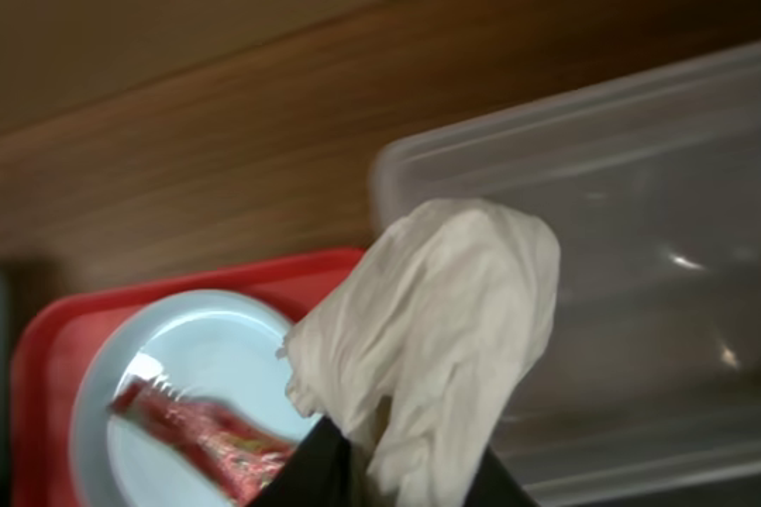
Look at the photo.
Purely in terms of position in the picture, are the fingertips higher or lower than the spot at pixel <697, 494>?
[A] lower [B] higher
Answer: B
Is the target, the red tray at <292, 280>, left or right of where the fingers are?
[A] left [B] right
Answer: A
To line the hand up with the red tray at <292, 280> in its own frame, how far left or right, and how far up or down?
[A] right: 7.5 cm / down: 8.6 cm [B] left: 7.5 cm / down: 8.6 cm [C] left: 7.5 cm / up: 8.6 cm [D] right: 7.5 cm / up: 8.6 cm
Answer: B
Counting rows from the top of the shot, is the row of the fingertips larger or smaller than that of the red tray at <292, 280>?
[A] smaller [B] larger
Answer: B
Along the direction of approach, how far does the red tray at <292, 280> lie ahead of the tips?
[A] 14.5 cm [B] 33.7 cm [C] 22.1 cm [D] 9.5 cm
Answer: C
